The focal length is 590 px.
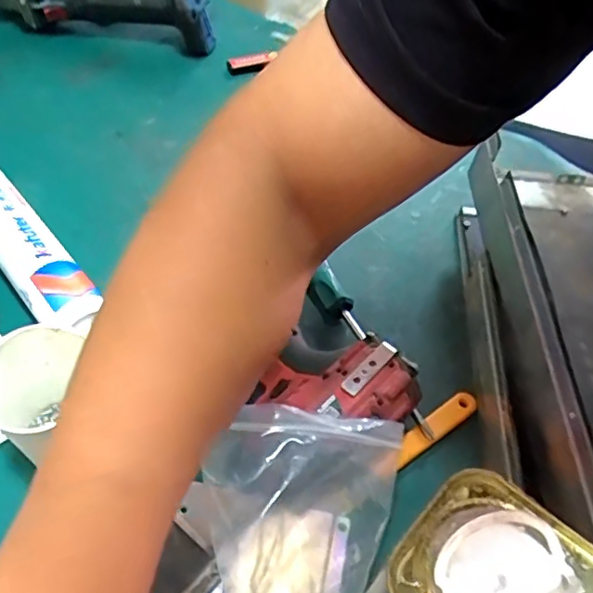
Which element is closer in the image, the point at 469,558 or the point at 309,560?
the point at 469,558

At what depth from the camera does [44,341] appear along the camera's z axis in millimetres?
360

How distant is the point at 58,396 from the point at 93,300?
0.238 feet

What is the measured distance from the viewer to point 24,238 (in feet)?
1.476

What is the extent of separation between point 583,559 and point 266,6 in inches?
111.20

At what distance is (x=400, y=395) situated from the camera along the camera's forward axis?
37.3 cm

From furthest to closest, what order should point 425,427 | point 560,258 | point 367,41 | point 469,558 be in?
1. point 560,258
2. point 425,427
3. point 367,41
4. point 469,558

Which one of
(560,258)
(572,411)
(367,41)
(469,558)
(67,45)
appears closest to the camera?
(469,558)

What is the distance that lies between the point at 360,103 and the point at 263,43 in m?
0.643

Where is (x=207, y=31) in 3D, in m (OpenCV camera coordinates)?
(-0.110, -0.322, 0.738)

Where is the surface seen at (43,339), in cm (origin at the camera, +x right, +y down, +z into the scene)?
(-15.8, 2.7, 35.8)

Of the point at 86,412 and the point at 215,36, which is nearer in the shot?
the point at 86,412

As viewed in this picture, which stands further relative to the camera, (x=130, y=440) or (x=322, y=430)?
(x=322, y=430)

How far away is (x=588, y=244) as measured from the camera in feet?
1.636

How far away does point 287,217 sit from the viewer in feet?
0.824

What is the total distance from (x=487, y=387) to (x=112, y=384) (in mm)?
297

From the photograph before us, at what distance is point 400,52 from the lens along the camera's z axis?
0.233m

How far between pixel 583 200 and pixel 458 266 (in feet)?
0.382

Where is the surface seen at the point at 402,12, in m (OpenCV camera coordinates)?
(0.038, -0.105, 0.230)

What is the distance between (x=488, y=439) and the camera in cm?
41.4

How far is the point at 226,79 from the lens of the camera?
0.766 metres

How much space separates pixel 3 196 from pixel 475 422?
16.22 inches

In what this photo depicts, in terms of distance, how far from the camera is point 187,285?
229 mm
